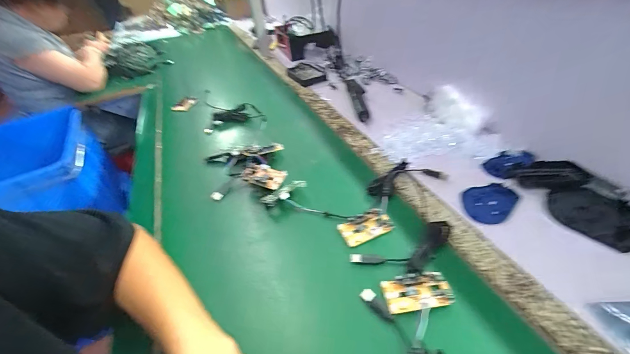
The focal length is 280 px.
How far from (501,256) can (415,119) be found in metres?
0.394

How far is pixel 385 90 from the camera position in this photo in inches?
33.86

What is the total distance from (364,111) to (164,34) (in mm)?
2136

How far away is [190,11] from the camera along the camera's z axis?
2.137 meters

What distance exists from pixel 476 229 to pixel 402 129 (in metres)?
0.302

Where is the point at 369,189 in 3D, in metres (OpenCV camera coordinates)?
(0.101, 0.023, 0.510)

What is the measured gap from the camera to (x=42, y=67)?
3.621 ft

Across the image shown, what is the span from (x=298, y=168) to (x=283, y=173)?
0.252 ft

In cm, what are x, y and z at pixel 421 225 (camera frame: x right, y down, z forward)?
(16.7, 7.7, 43.5)

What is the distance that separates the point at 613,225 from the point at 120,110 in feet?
5.034

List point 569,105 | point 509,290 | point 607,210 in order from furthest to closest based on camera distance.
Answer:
point 569,105 → point 607,210 → point 509,290

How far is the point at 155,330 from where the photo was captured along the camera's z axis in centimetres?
29.2

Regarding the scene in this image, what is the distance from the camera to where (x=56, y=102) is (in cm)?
113.8

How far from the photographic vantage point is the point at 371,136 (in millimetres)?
651

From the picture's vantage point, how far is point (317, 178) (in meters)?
0.594

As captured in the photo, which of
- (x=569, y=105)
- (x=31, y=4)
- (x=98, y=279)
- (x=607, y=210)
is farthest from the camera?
(x=31, y=4)

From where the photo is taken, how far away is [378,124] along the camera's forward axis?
69.6 cm

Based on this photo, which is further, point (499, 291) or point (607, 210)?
point (607, 210)

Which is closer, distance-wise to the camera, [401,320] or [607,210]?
[401,320]

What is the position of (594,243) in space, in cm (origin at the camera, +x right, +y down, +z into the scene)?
(40.0, 9.5, 39.8)

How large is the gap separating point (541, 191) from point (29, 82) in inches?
66.69

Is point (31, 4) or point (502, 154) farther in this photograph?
point (31, 4)

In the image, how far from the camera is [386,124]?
68.7cm
